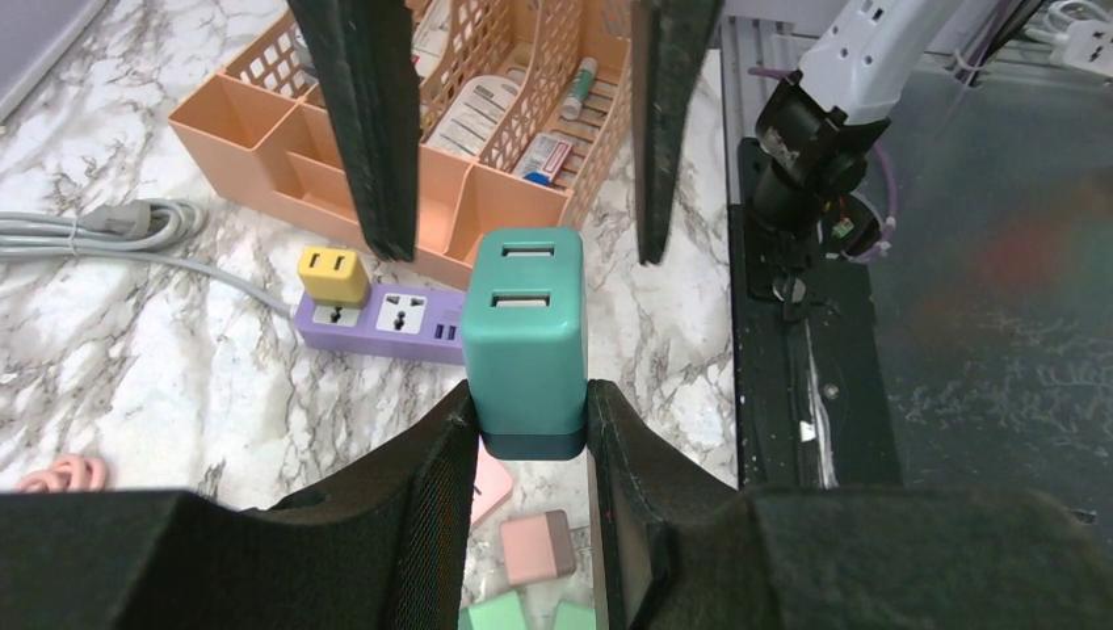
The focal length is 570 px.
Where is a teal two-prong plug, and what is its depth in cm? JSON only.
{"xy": [523, 327], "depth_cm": 11.6}
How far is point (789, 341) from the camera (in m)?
0.48
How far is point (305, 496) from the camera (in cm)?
7.6
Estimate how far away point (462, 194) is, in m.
0.45
